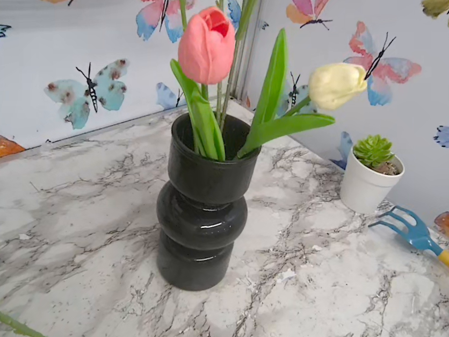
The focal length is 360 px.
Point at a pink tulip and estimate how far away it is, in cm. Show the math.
Location: (207, 45)
Opposite edges: (179, 42), (234, 49)
Size in the image = sqrt((234 - 179)^2 + (49 - 42)^2) = 55 px
Physical size: about 3.2 cm
Distance from the camera = focal length * physical size / size in the image = 360 * 3.2 / 55 = 20.9 cm
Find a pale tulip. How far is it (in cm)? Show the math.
Location: (335, 85)
Opposite edges: (308, 90), (366, 82)
Size in the image = sqrt((366 - 308)^2 + (90 - 82)^2) = 59 px
Physical size: about 4.2 cm
Distance from the camera = focal length * physical size / size in the image = 360 * 4.2 / 59 = 25.6 cm
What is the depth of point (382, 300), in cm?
49.1
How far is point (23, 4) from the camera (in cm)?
48.3
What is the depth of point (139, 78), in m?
0.685
